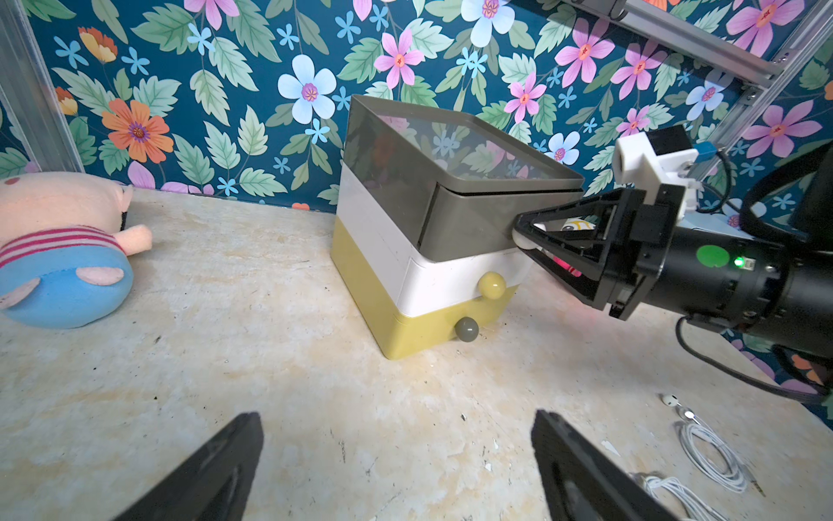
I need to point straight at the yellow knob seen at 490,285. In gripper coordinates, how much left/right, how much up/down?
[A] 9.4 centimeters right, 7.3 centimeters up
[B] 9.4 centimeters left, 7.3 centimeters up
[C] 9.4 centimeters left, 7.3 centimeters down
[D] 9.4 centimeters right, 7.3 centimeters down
D
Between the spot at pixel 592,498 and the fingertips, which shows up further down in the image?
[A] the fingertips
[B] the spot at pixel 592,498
B
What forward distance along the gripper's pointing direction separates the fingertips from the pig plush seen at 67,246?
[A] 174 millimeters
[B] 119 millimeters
A
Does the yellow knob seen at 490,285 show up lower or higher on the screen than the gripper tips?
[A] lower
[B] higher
B
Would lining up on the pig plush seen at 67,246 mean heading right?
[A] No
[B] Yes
A
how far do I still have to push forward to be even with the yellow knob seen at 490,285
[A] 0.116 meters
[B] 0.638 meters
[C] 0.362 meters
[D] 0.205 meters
D
